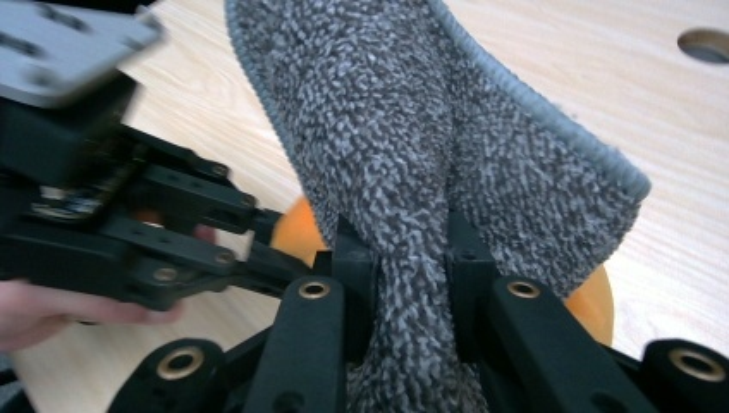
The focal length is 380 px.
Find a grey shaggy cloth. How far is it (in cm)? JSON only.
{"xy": [418, 133], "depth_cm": 8.7}
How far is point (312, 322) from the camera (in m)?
0.063
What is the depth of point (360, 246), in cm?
8.2
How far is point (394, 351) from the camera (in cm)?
7.3
